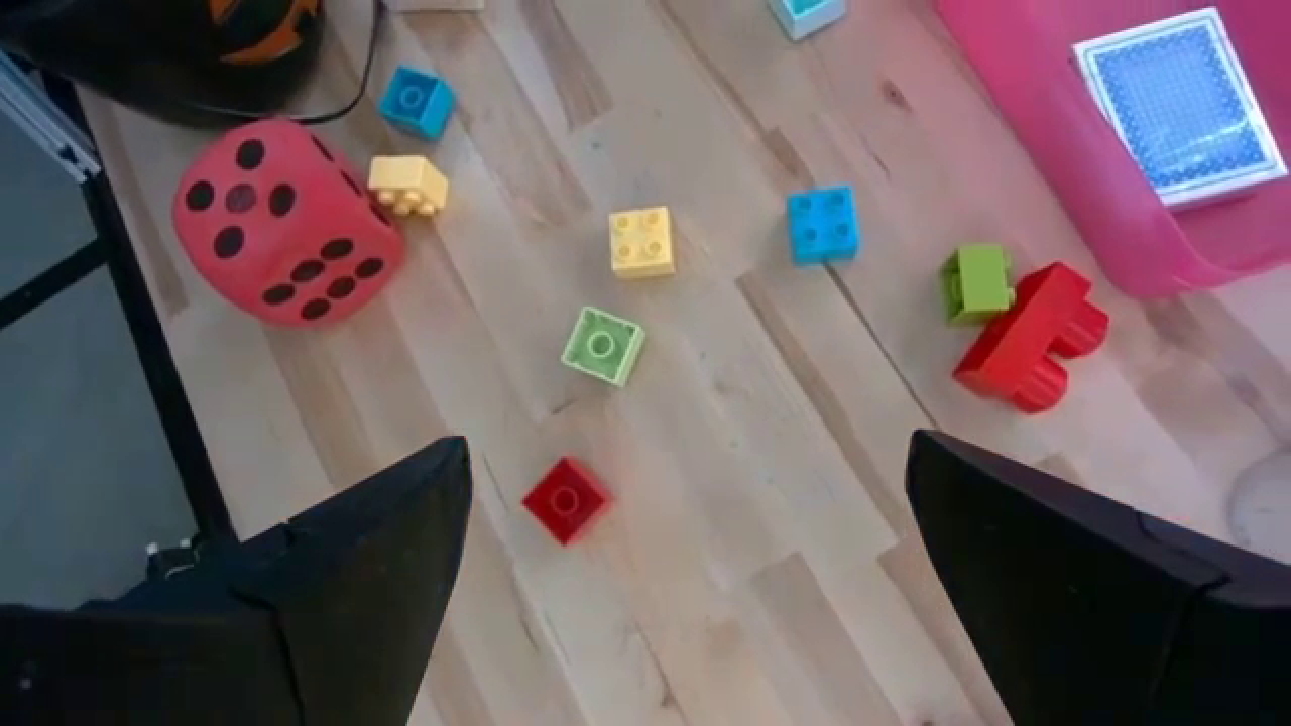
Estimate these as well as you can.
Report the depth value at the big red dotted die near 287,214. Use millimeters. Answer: About 316mm
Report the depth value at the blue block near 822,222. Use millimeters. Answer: About 328mm
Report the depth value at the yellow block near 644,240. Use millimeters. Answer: About 344mm
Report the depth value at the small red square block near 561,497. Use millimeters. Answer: About 327mm
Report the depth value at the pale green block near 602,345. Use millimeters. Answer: About 340mm
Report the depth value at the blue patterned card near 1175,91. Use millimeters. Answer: About 308mm
